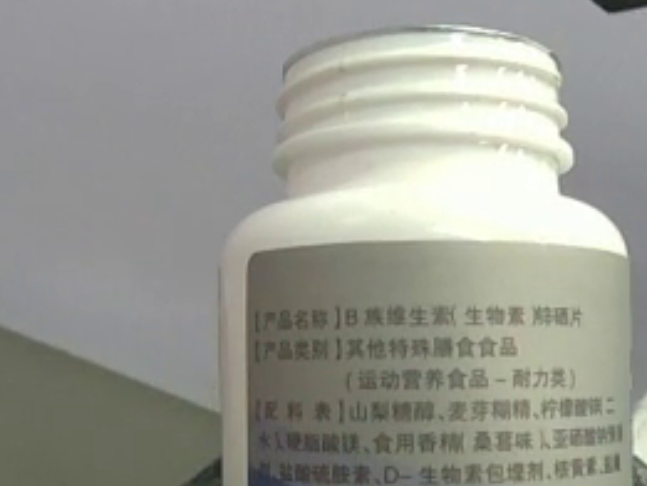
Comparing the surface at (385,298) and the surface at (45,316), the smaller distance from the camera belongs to the surface at (385,298).
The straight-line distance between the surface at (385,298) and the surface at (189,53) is 792 mm.
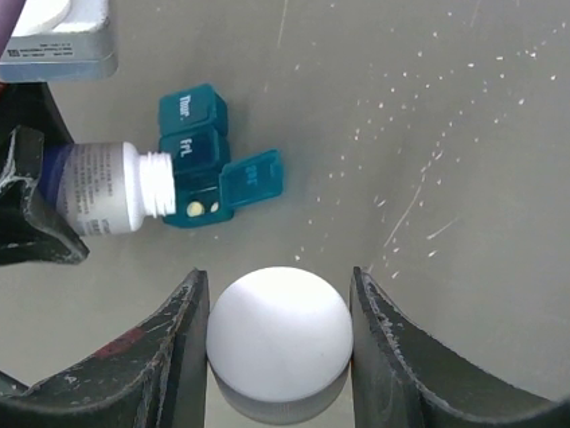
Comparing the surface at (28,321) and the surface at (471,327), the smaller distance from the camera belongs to the surface at (471,327).
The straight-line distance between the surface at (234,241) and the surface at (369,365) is 226 mm.
